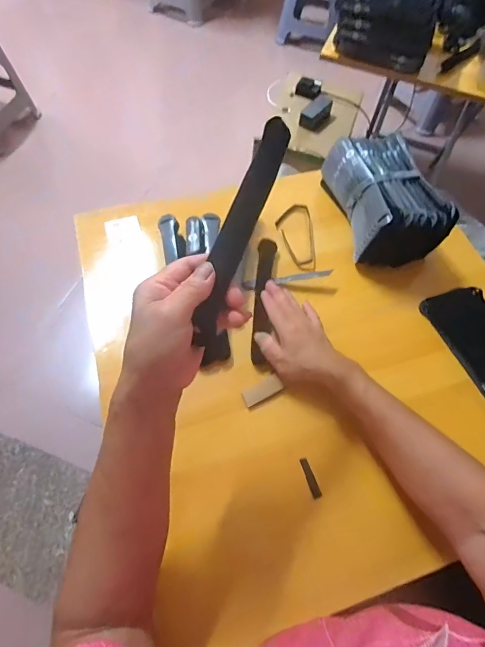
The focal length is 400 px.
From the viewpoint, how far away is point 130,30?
2153 millimetres

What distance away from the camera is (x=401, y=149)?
24.55 inches

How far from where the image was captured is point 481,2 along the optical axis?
97.8cm

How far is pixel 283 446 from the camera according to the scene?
18.04 inches

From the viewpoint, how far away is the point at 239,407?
0.478m

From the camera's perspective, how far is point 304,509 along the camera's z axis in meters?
0.432

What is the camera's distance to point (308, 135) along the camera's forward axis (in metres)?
1.212

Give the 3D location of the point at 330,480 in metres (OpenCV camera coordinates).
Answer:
(0.098, 0.176, 0.444)

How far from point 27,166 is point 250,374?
1.350 meters

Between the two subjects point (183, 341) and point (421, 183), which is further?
point (421, 183)

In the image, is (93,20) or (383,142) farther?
(93,20)

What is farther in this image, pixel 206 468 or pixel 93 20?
pixel 93 20

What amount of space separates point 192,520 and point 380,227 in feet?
1.393

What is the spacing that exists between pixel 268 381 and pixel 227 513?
6.20 inches

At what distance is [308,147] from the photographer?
47.38 inches

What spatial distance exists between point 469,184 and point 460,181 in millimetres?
33

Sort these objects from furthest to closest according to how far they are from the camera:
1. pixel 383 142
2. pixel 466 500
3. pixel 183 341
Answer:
pixel 383 142 > pixel 466 500 > pixel 183 341

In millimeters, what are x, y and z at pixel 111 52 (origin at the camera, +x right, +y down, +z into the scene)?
(-731, -1511, 2201)

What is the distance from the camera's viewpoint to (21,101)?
4.440 ft

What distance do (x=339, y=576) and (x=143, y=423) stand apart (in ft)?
0.891

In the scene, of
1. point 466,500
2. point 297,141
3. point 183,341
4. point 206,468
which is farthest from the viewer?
point 297,141

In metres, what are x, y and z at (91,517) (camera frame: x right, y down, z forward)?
(-0.114, 0.146, 0.298)

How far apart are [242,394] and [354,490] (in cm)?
16.6
